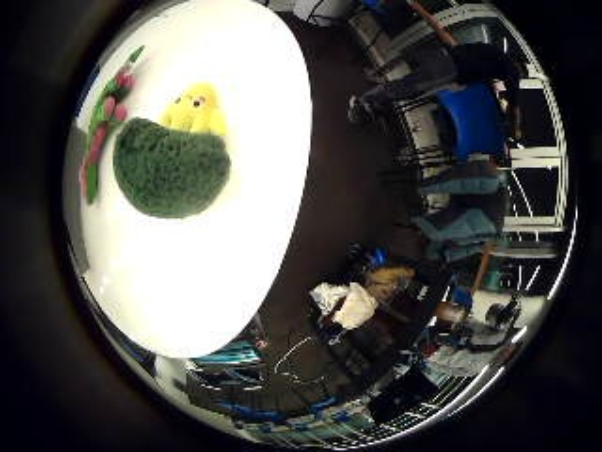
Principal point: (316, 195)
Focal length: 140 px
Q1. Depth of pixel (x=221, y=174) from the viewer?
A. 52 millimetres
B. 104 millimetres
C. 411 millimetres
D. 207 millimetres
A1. B

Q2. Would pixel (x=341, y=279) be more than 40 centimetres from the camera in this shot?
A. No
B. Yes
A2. B

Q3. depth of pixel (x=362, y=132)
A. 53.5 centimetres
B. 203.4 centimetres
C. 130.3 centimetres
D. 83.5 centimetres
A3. C

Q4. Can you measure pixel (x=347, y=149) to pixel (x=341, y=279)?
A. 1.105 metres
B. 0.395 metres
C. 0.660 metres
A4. A

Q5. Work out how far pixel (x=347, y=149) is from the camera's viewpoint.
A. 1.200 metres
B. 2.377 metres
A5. A

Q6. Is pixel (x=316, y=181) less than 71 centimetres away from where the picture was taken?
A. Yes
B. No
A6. B

